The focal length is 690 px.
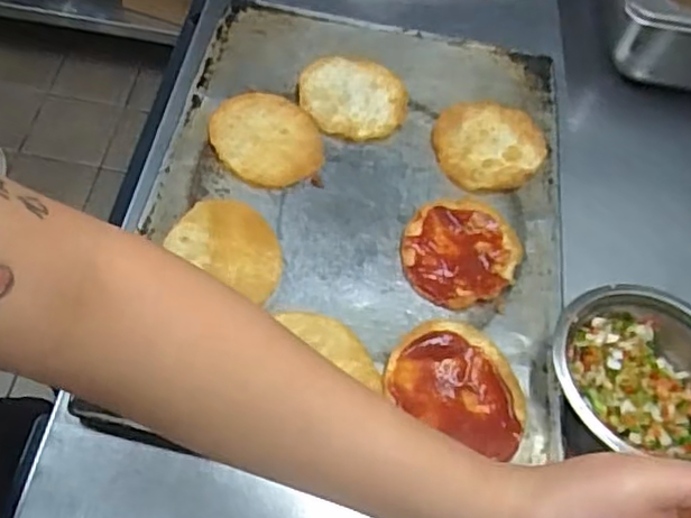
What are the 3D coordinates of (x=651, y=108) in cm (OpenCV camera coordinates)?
(30.1, -15.1, 72.5)

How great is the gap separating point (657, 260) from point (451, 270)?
0.644ft

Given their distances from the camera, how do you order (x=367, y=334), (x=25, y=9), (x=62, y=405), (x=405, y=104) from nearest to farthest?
(x=62, y=405) < (x=367, y=334) < (x=405, y=104) < (x=25, y=9)

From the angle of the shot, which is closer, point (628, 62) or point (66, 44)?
point (628, 62)

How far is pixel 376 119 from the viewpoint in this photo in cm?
63.3

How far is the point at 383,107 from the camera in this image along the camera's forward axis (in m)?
0.638

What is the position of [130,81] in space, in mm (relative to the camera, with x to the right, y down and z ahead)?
(-527, -436, 1638)

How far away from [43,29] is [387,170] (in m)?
1.328

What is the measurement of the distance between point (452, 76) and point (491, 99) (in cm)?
4.4

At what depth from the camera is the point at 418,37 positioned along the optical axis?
27.18 inches

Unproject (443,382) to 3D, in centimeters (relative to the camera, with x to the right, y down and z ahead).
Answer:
(6.8, 8.7, 50.6)

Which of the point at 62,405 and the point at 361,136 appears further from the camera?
the point at 361,136

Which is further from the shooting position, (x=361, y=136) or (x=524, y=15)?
(x=524, y=15)

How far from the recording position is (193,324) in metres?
0.302

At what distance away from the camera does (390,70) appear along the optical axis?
657 millimetres

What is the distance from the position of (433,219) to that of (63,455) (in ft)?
1.093

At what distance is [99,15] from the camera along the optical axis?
5.097 ft

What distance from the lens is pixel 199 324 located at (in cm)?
30.4

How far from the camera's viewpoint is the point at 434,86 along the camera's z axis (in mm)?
662

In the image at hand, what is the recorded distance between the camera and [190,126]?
1.922ft

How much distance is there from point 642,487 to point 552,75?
473 millimetres

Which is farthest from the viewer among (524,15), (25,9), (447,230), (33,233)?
(25,9)

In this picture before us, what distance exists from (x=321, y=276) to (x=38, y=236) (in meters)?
0.301
